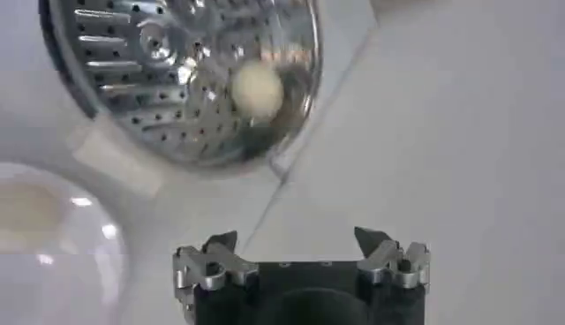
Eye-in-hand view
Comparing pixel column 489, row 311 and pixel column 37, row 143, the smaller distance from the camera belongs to pixel column 489, row 311.
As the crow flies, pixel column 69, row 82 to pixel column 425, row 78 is 59.1 cm.
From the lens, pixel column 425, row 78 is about 58.4 cm away.
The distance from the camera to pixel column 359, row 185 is 51.9 cm.
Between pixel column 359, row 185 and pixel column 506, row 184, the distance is 21.4 cm.
